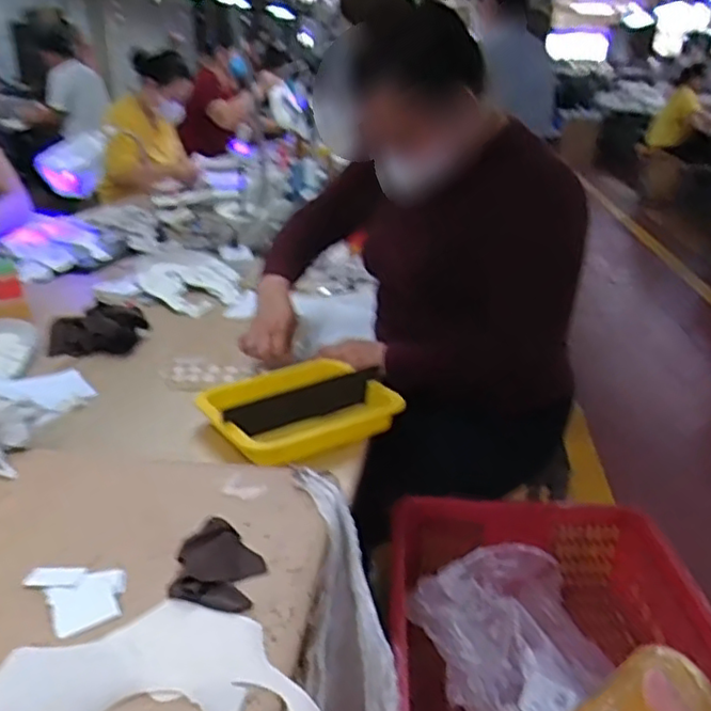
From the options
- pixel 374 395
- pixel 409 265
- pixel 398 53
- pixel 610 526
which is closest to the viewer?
pixel 398 53

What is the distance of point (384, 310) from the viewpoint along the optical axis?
1245 millimetres

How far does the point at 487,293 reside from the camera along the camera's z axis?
118.9 cm

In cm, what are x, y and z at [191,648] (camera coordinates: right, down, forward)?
(-13.2, 23.7, 54.7)

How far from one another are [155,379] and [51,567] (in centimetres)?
46.7

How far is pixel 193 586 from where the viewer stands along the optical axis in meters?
0.590

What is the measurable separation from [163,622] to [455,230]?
2.639 feet

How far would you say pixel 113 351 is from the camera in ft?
3.706

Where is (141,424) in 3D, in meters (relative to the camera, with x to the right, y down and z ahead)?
(-0.282, 0.091, 0.892)

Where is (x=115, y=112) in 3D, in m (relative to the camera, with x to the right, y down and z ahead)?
(-0.821, -0.831, 2.317)

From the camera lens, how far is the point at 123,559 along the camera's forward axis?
25.13 inches

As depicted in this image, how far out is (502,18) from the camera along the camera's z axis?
7.559 ft

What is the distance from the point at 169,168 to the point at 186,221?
0.614 meters

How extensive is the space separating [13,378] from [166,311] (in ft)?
1.117

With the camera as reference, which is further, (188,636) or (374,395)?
(374,395)

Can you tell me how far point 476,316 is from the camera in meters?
1.225

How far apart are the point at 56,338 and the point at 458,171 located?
0.714 m

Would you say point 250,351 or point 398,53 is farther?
point 250,351

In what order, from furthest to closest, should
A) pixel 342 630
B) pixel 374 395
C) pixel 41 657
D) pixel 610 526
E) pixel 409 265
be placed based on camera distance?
1. pixel 409 265
2. pixel 610 526
3. pixel 374 395
4. pixel 342 630
5. pixel 41 657

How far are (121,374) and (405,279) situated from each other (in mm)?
513

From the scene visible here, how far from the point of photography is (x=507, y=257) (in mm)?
1136

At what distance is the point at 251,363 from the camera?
110.6 centimetres

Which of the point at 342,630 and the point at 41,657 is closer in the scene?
the point at 41,657
